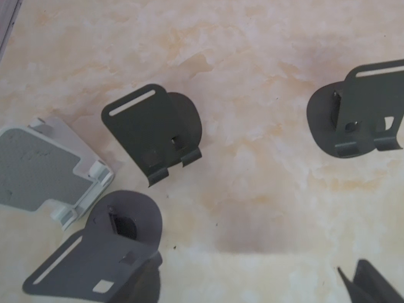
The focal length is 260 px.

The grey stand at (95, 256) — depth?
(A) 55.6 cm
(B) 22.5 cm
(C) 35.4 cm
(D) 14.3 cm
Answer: B
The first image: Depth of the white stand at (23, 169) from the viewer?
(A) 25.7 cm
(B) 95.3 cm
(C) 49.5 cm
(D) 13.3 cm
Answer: A
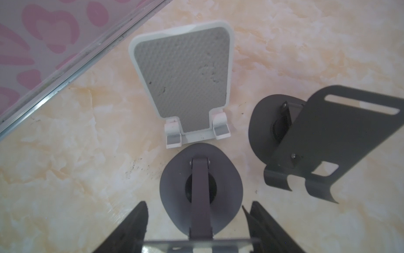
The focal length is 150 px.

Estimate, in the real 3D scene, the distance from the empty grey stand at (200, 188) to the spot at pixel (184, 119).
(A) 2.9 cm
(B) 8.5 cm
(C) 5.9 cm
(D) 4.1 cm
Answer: C
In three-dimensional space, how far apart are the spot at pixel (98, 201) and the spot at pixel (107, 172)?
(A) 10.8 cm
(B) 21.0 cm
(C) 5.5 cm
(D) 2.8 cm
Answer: D
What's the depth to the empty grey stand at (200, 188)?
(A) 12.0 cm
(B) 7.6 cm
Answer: A
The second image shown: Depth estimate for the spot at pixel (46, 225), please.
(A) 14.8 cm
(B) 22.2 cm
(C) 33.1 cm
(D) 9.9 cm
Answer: A
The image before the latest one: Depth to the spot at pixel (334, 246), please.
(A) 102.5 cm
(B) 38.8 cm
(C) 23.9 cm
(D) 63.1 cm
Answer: C
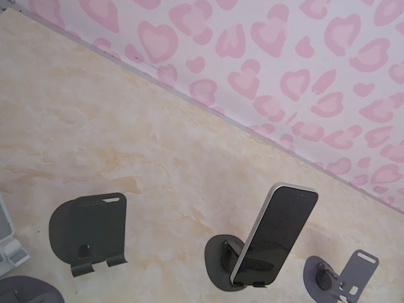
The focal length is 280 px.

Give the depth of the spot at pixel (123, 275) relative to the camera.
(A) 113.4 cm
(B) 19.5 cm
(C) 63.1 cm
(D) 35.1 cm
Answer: D
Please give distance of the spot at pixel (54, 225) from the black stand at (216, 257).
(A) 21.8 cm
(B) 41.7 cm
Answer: A
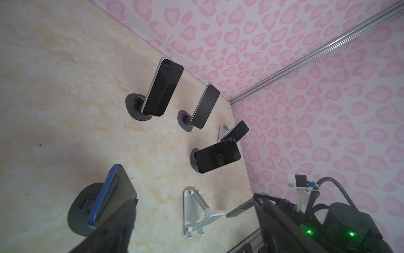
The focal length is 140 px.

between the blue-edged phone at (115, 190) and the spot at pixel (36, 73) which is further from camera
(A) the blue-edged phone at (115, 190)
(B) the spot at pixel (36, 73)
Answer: B
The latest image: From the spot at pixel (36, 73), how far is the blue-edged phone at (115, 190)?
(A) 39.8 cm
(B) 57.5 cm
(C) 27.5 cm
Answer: C
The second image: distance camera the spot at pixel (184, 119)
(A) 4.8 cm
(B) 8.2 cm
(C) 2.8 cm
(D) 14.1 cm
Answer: D
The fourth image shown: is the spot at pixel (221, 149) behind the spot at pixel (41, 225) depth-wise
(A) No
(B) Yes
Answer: B
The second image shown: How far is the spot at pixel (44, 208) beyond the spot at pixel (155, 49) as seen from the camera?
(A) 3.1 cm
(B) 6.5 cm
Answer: B
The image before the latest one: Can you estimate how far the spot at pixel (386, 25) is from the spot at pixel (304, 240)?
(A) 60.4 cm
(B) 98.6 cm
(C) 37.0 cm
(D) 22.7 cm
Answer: C
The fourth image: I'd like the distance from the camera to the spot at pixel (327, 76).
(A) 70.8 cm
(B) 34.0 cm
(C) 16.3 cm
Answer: A
